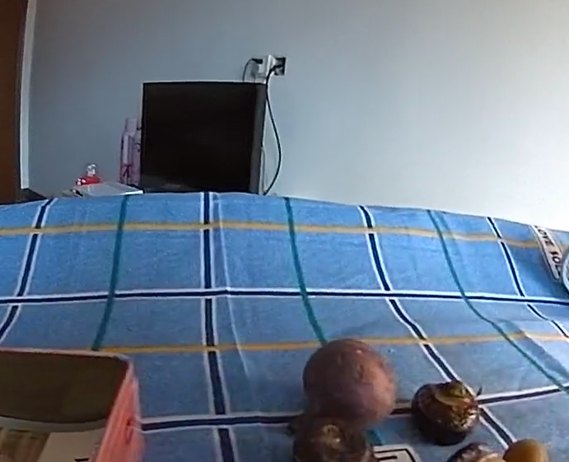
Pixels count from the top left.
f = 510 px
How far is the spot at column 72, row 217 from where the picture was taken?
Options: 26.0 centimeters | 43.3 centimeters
43.3 centimeters
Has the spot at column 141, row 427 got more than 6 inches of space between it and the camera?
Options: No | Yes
Yes
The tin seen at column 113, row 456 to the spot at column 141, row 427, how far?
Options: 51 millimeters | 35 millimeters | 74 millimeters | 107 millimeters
74 millimeters
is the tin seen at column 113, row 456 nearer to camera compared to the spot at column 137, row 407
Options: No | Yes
Yes
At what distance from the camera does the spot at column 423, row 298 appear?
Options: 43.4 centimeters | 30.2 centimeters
43.4 centimeters
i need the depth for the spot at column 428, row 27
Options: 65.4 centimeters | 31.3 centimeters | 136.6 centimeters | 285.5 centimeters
136.6 centimeters
